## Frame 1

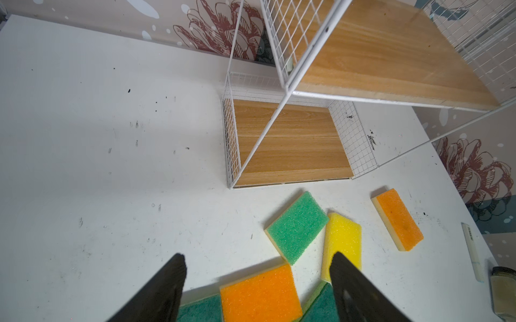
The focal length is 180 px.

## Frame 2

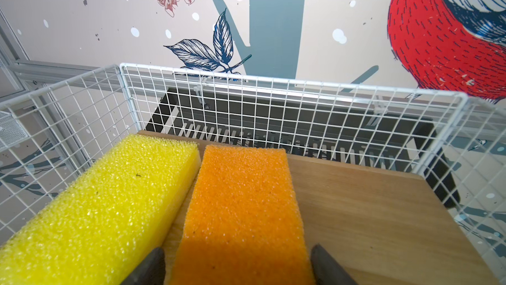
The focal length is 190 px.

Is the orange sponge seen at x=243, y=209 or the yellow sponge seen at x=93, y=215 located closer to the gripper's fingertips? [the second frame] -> The orange sponge
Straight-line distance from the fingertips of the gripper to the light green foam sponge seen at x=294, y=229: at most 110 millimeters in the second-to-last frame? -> Nope
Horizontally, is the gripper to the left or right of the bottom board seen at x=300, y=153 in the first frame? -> Left
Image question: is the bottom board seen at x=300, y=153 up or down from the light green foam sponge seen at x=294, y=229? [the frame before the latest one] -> Up
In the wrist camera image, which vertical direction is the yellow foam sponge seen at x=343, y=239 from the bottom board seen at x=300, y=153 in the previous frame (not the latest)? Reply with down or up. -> Down
